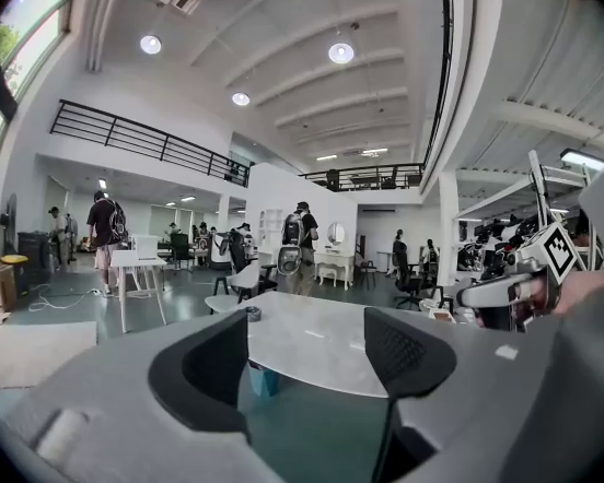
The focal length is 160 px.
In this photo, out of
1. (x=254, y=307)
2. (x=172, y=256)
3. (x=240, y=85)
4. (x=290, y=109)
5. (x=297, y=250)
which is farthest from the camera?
(x=290, y=109)

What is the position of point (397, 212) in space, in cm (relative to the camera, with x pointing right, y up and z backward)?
(355.0, 104.6, -551.6)

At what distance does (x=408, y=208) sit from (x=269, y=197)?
501.7cm

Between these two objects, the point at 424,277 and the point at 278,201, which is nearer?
the point at 424,277

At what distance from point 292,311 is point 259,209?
5.004m

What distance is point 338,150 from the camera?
825.5 cm

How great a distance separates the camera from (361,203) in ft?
17.484

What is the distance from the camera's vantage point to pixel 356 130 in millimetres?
6607

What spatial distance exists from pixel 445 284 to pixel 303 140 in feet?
27.976

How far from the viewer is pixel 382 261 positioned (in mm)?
5777

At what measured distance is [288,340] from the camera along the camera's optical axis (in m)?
0.630

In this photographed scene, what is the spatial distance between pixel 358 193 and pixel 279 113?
5.112 meters

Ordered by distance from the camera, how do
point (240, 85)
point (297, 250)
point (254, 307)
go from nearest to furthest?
point (254, 307) → point (297, 250) → point (240, 85)

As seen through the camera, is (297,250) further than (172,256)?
No

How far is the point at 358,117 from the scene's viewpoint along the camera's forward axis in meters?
5.811

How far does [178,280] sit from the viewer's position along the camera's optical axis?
341.2 centimetres

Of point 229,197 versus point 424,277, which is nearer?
point 424,277

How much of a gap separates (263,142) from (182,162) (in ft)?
12.315

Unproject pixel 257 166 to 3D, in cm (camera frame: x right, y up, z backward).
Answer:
(-168.7, 279.2, -575.2)

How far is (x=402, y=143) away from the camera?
21.599 ft

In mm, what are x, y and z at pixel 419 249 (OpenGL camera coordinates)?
(4265, -358, -5226)

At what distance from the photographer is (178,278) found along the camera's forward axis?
3.567 m

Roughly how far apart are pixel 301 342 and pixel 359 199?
5439 mm
